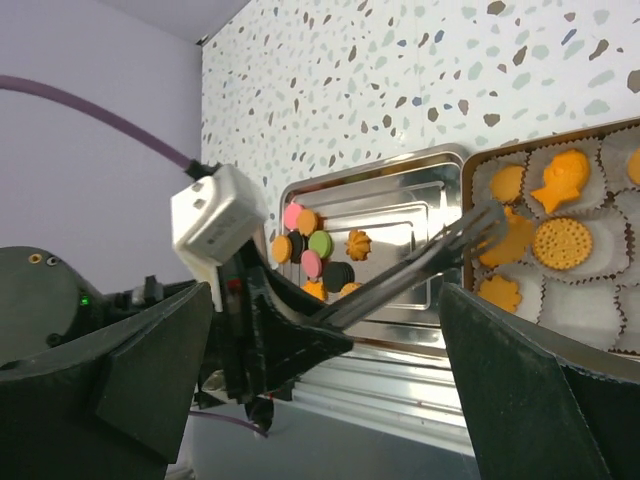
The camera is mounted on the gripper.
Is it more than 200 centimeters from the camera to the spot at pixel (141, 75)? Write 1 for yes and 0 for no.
0
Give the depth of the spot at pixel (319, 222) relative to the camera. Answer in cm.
It's 62.2 centimeters away.
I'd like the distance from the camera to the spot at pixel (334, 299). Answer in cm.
The depth is 58.6 centimeters.
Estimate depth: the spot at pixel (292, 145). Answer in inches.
The spot at pixel (292, 145) sits about 26.9 inches away.
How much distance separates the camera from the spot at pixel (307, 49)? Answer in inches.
The depth is 26.4 inches.
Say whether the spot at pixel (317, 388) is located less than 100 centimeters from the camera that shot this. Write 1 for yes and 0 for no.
1
